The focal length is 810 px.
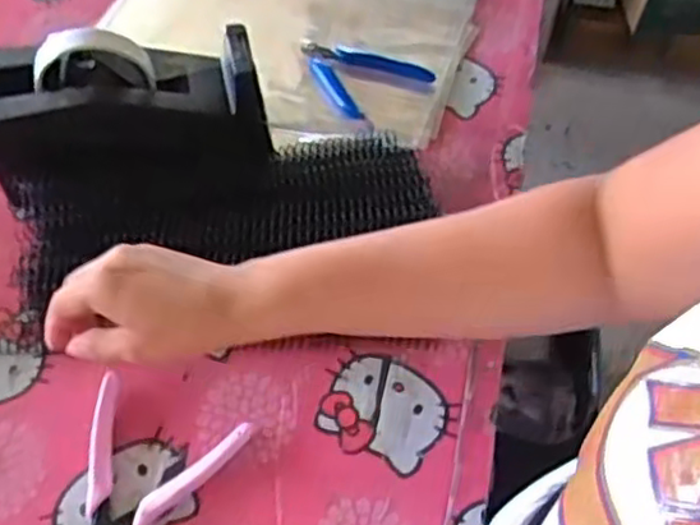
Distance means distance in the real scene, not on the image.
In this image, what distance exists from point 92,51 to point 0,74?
7.5cm

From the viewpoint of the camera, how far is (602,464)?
0.866ft

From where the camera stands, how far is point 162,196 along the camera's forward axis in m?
0.593

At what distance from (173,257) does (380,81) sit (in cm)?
31.2

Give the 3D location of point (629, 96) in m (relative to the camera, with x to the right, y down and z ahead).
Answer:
(0.652, -0.386, 1.929)

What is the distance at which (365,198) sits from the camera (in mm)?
585

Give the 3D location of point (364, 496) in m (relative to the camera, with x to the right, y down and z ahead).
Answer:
(0.009, 0.144, 0.492)

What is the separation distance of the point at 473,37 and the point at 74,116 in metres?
0.374

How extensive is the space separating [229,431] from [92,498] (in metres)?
0.092

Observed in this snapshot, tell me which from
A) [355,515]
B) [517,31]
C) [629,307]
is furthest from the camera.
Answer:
[517,31]

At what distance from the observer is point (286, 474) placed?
498 millimetres

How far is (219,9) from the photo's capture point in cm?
73.8

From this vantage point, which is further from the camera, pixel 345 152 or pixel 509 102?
pixel 509 102

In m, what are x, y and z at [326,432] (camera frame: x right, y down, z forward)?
(-0.015, 0.110, 0.518)

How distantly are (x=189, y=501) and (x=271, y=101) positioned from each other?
34.0cm

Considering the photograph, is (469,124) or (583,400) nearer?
(469,124)

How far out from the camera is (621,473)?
25.3 cm

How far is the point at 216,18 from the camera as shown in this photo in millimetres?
734

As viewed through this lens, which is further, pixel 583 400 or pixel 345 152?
pixel 583 400

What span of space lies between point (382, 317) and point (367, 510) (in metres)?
0.130

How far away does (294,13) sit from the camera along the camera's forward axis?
28.91 inches

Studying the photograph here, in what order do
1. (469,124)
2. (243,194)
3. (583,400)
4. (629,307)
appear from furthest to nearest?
(583,400), (469,124), (243,194), (629,307)

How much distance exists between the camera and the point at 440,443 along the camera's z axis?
515mm
